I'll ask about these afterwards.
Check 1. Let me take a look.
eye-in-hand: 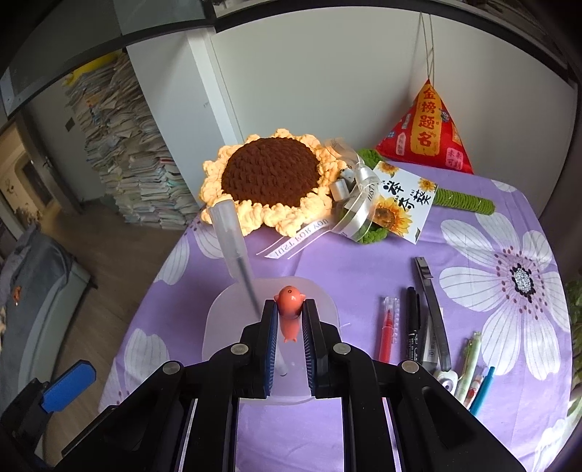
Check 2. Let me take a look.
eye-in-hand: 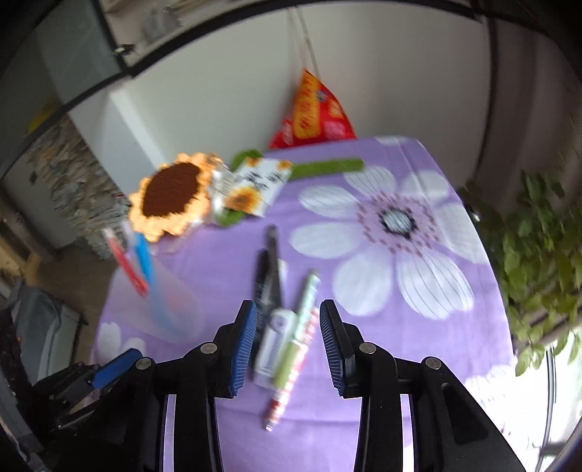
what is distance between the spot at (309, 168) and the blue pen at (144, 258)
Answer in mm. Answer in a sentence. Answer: A straight line from the spot at (309, 168) to the blue pen at (144, 258) would be 258 mm long.
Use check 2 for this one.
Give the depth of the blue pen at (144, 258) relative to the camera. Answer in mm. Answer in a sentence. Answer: Relative to the camera, the blue pen at (144, 258) sits at a depth of 170 mm.
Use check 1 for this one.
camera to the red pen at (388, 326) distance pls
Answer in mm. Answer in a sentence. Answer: The red pen at (388, 326) is at a depth of 176 mm.
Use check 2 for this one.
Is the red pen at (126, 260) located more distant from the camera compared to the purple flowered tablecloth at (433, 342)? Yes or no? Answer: Yes
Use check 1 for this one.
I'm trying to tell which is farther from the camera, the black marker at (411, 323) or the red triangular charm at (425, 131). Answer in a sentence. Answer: Comparing how far the black marker at (411, 323) and the red triangular charm at (425, 131) are from the camera, the farther is the red triangular charm.
